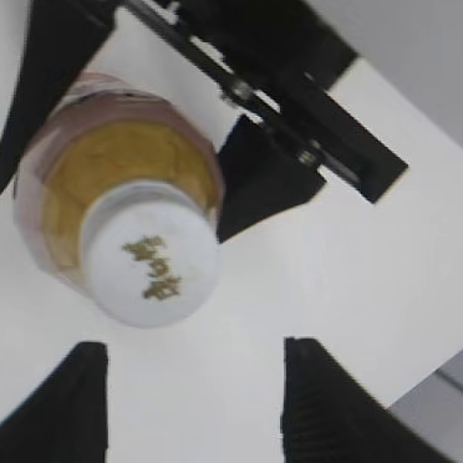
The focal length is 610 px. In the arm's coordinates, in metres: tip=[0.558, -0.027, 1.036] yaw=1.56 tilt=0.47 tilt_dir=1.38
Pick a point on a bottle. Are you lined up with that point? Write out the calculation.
Bottle: pixel (74, 173)
Going straight down, the gripper lands at: (131, 302)
Error right in the image ≈ 0.004 m
Error up in the image ≈ 0.014 m
Image right, in the arm's axes = (cos(yaw), sin(yaw)) = (cos(1.56), sin(1.56)) = (0.011, 1.000)
Image up, in the arm's axes = (-sin(yaw), cos(yaw)) = (-1.000, 0.011)
Move = error right · image right + error up · image up = 0.004 · (0.011, 1.000) + 0.014 · (-1.000, 0.011) = (-0.014, 0.004) m
Target = tip + move = (0.558, -0.027) + (-0.014, 0.004) = (0.544, -0.023) m
Length of the move = √((-0.014)² + 0.004²) = 0.015 m
Lined up (within 0.02 m)? 0.015 < 0.02, so yes
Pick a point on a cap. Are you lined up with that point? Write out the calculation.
Cap: pixel (149, 265)
Going straight down, the gripper lands at: (131, 302)
Error right in the image ≈ 0.005 m
Error up in the image ≈ 0.009 m
Image right, in the arm's axes = (cos(yaw), sin(yaw)) = (cos(1.56), sin(1.56)) = (0.011, 1.000)
Image up, in the arm's axes = (-sin(yaw), cos(yaw)) = (-1.000, 0.011)
Move = error right · image right + error up · image up = 0.005 · (0.011, 1.000) + 0.009 · (-1.000, 0.011) = (-0.009, 0.005) m
Target = tip + move = (0.558, -0.027) + (-0.009, 0.005) = (0.549, -0.022) m
Length of the move = √((-0.009)² + 0.005²) = 0.010 m
Lined up (within 0.02 m)? 0.010 < 0.02, so yes
